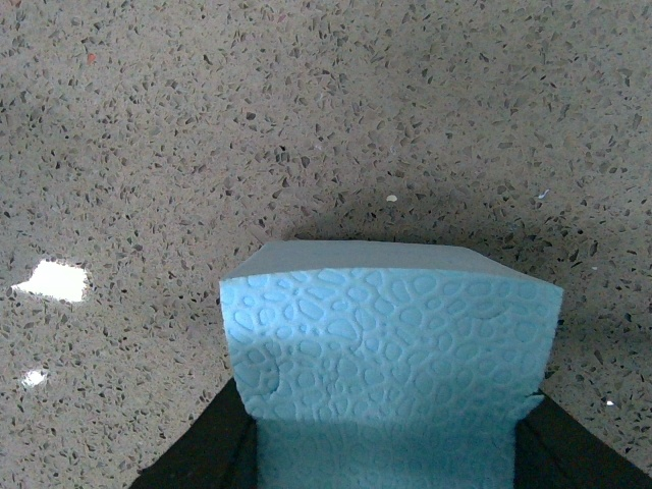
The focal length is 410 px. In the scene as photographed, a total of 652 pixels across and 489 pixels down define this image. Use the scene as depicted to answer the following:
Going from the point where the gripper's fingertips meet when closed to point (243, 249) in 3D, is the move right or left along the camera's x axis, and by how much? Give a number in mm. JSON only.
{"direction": "left", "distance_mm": 35}

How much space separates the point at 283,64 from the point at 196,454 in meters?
0.11

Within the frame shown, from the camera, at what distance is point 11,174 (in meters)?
0.15

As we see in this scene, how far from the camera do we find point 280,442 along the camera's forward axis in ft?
0.24

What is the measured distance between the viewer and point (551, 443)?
0.06 metres

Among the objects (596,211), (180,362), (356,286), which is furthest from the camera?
(180,362)

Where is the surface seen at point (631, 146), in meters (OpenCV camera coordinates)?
(0.087, -0.030, 0.115)

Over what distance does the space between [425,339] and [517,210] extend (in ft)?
0.23

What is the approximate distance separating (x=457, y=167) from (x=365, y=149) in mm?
29

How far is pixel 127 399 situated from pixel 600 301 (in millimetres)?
160

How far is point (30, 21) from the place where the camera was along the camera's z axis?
14.3cm

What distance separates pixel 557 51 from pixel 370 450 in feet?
0.39

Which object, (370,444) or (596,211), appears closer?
(370,444)

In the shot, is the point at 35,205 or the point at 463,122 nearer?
the point at 463,122

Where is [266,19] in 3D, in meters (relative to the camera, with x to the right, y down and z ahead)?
(-0.019, -0.074, 0.130)

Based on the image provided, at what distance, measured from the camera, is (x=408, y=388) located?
70 millimetres

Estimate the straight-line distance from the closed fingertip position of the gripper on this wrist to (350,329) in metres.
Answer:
0.03

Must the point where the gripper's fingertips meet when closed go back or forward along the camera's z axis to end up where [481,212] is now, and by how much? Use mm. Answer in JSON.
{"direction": "forward", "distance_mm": 22}

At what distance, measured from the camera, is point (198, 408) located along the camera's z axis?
141 millimetres

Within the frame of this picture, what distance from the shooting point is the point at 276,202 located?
13.2 cm

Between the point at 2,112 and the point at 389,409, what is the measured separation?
16.9 cm

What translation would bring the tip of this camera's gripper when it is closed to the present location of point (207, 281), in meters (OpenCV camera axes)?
(-0.048, -0.012, 0.037)

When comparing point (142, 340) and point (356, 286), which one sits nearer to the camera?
point (356, 286)

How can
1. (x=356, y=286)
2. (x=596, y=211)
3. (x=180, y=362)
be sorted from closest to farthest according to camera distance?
(x=356, y=286) < (x=596, y=211) < (x=180, y=362)

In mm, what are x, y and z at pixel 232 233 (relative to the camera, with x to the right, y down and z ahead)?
(-31, -5, 135)

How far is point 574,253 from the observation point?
11.9 centimetres

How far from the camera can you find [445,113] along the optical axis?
0.402 feet
